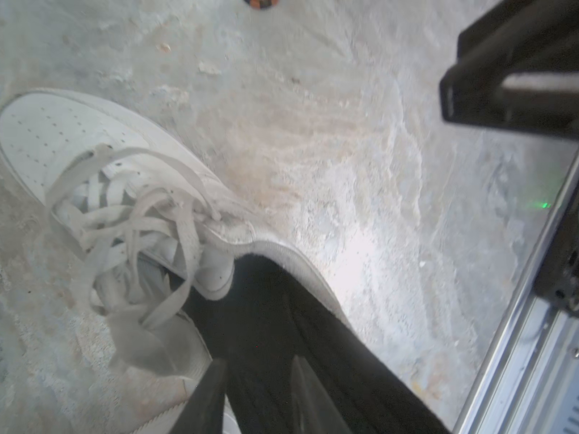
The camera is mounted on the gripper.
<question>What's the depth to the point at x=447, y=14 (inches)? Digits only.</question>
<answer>10.5</answer>
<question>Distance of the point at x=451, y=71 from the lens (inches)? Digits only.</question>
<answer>3.4</answer>
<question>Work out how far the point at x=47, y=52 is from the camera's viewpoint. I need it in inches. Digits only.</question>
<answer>7.0</answer>
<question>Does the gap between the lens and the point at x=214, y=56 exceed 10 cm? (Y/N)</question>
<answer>Y</answer>
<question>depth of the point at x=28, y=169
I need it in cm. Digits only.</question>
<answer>13.5</answer>
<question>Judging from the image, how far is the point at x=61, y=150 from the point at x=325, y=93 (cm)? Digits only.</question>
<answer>20.8</answer>
